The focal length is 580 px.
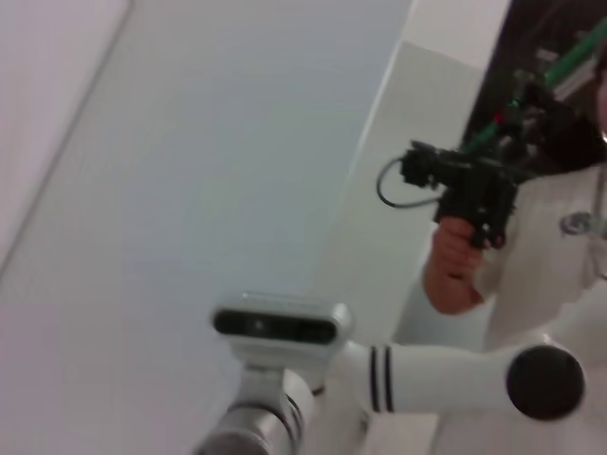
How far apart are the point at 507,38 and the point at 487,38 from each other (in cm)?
287.3

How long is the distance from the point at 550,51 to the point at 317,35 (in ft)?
14.72

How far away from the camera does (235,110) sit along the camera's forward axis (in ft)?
2.66

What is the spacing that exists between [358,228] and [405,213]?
6.72 inches

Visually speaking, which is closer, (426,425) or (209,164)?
(209,164)

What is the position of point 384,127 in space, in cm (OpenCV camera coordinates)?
(31.1, -37.0, 207.4)

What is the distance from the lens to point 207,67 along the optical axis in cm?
81.8

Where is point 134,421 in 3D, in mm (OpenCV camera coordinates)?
(-216, 252, 768)

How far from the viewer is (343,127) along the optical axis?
815mm

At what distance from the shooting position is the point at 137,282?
2.592 ft

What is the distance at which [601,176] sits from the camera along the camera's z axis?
0.97 m

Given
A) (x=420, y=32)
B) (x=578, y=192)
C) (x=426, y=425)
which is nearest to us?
(x=578, y=192)

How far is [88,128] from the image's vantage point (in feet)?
2.65

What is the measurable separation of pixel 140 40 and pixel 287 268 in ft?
1.26

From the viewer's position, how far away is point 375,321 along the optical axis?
1896 mm

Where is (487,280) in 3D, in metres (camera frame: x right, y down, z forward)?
(0.343, 0.090, 1.049)

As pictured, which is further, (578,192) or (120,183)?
(578,192)

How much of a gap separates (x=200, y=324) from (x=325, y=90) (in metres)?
0.37

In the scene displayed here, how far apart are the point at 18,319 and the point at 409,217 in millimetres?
1383

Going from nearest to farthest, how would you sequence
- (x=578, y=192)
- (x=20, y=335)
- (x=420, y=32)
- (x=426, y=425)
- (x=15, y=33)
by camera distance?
1. (x=15, y=33)
2. (x=20, y=335)
3. (x=578, y=192)
4. (x=426, y=425)
5. (x=420, y=32)

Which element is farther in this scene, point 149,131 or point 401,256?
point 401,256

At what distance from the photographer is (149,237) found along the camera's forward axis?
0.80 meters

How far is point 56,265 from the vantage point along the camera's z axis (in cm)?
79.1
